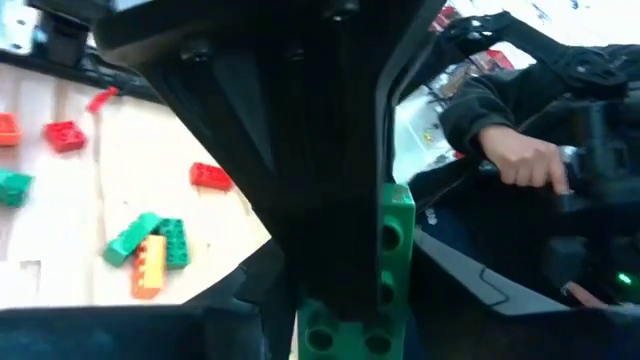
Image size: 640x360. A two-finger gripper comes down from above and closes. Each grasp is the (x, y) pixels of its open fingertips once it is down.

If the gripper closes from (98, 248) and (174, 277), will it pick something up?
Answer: Yes

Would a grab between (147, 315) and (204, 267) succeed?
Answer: No

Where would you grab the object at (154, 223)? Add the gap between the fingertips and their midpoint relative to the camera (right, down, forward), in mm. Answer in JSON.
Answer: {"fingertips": [[119, 230], [174, 278]], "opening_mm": 87, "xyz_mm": [-211, 86, 387]}

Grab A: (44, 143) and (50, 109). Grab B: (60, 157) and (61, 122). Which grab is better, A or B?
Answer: B

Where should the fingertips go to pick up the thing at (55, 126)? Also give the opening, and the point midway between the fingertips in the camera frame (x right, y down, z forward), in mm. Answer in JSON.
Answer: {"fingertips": [[41, 125], [68, 155]], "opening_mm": 50, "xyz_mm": [-333, -53, 398]}

